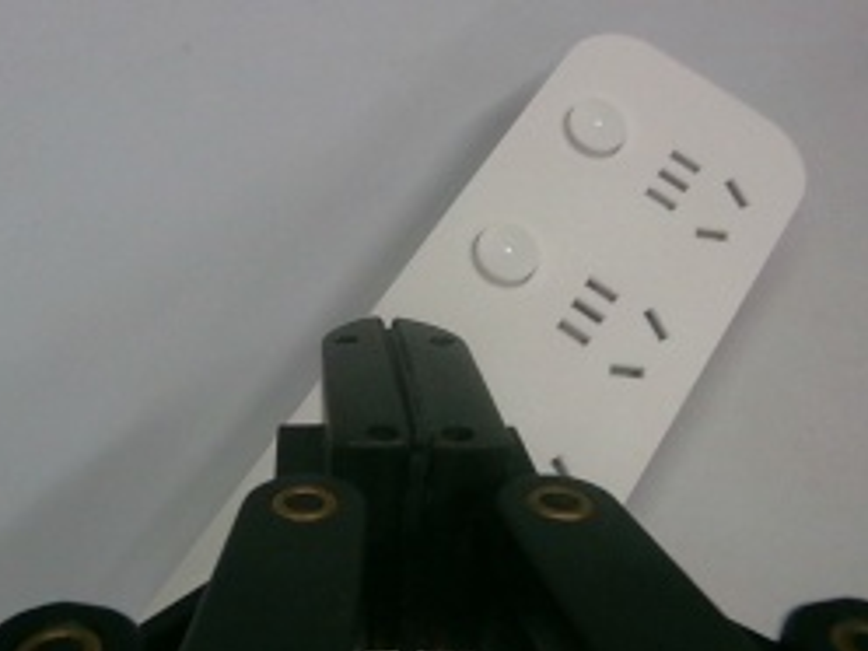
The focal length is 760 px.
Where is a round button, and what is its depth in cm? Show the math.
Location: (505, 257)
Edges: (474, 255), (537, 255)
Apparent span = 537 − 474 = 63 px
True span ≈ 1.5 cm
Distance from the camera = focal length × true span / apparent span = 760 × 1.5 / 63 = 18.1 cm
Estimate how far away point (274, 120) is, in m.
0.212
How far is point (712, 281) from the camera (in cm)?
17.6
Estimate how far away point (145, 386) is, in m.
0.188
